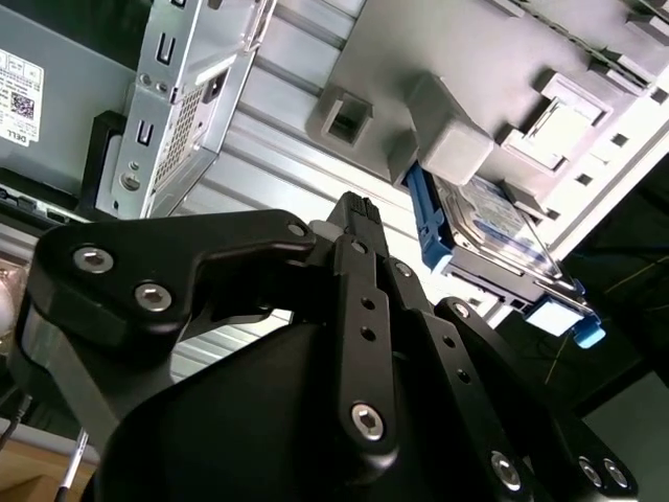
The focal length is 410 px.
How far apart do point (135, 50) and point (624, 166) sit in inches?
15.07

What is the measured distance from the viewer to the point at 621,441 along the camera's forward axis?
5.334ft

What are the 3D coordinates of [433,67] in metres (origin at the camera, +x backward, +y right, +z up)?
(-0.314, 0.076, 0.138)

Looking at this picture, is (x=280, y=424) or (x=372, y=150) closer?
(x=280, y=424)

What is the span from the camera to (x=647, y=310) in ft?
4.82

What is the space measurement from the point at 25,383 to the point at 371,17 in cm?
30.6

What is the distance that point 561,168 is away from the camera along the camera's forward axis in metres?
0.34

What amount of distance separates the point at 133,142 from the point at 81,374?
0.14 m

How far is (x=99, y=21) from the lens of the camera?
0.680ft

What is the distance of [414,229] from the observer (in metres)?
0.40

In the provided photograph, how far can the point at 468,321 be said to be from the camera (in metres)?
0.12

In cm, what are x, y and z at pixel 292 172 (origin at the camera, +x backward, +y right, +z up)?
(-37.3, -3.7, 6.9)

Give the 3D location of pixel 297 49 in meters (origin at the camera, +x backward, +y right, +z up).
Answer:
(-0.318, -0.028, 0.154)

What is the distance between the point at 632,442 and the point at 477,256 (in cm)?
188.9

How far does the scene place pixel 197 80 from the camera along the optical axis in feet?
0.62

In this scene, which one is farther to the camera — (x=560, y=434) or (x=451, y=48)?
(x=451, y=48)

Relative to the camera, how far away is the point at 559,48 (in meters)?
0.30

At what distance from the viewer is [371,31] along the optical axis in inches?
11.96

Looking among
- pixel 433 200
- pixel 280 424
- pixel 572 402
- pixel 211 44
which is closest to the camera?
pixel 280 424

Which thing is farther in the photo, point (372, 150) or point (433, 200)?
point (372, 150)

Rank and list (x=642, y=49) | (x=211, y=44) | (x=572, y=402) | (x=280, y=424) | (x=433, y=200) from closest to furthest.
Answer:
1. (x=280, y=424)
2. (x=211, y=44)
3. (x=433, y=200)
4. (x=642, y=49)
5. (x=572, y=402)

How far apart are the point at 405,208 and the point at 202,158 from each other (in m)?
0.18

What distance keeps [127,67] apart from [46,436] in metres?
1.05
